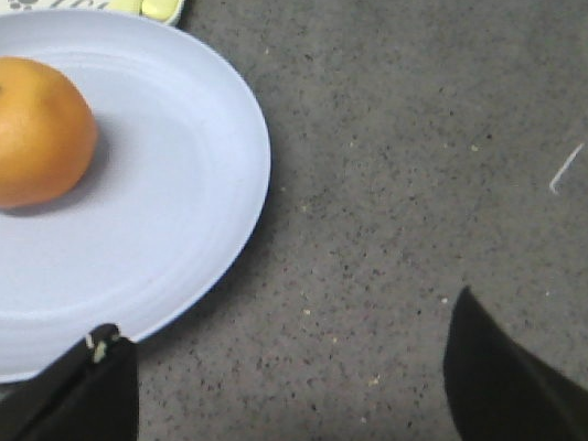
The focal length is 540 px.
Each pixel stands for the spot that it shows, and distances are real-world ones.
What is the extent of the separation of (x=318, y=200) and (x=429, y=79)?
0.408ft

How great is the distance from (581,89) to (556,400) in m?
0.341

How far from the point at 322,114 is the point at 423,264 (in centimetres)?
11.3

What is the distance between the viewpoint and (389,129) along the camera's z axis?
0.331m

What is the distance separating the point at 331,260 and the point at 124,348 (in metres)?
0.180

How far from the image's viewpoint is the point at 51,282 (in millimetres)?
256

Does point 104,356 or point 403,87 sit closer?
point 104,356

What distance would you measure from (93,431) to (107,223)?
7.68 inches

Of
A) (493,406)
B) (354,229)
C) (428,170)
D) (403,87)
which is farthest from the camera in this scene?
(403,87)

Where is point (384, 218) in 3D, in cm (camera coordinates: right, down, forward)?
(4.9, -0.1, 29.5)

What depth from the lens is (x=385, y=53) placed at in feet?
1.206

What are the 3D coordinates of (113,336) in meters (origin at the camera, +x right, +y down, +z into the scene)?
(-0.034, 0.022, 0.103)

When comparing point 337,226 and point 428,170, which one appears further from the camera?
point 428,170

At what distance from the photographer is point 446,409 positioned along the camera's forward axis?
0.244m

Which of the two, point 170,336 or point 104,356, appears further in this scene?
point 170,336

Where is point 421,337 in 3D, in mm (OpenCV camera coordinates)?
(60, 55, 260)

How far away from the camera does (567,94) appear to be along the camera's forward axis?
0.360 metres

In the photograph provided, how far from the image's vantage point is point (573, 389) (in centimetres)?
8.4

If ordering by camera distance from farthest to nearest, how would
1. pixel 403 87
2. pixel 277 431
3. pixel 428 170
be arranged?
1. pixel 403 87
2. pixel 428 170
3. pixel 277 431

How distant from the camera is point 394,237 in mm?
290

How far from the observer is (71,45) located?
1.066ft

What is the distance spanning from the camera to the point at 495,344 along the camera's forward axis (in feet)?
0.320

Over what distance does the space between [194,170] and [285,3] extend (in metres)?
0.164
